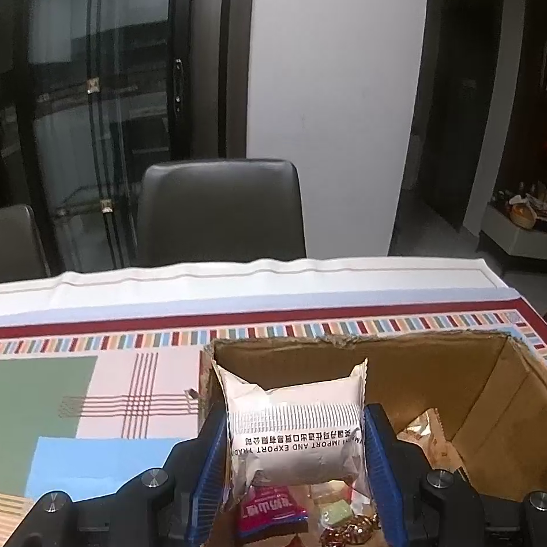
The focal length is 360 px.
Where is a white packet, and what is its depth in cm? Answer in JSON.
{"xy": [292, 433], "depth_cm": 10.0}
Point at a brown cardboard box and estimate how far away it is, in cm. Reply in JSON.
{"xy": [491, 392], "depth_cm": 26.9}
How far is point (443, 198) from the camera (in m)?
2.838
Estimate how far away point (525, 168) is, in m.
1.973
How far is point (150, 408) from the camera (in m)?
0.347
